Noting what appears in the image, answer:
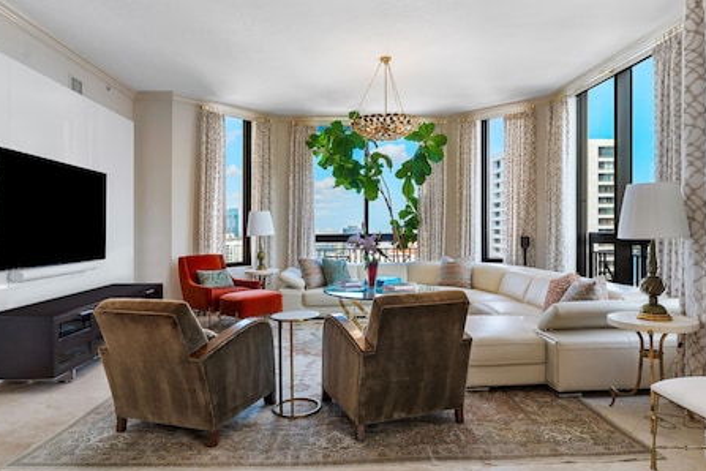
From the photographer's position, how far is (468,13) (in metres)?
3.80

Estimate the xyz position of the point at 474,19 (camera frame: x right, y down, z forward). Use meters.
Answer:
(1.02, -1.81, 3.91)

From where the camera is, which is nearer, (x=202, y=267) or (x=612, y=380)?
(x=612, y=380)

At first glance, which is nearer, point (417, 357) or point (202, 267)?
point (417, 357)

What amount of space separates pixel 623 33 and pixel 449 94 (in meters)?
2.24

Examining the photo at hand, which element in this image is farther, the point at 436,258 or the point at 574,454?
the point at 436,258

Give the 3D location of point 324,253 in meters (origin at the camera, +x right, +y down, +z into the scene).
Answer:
(-0.45, 0.29, 7.51)

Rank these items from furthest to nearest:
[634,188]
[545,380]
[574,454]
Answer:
[545,380] > [634,188] > [574,454]

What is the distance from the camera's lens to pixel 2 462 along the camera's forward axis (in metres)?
2.38

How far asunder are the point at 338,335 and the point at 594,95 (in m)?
4.45

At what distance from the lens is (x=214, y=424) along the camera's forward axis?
2509 millimetres

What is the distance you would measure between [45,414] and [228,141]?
4691 millimetres

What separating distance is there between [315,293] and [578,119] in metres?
3.94

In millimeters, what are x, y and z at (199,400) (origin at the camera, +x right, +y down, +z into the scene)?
(-812, 876, 2491)

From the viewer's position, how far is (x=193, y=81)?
5.61 meters

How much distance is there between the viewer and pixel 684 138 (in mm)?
2892

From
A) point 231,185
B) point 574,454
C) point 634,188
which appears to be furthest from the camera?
point 231,185

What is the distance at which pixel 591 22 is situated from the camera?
3.99m

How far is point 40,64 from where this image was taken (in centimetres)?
432

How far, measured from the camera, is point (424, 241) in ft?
23.7

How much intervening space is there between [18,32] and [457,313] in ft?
14.1

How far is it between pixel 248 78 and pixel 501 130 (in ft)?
12.2

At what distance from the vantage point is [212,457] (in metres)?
2.41
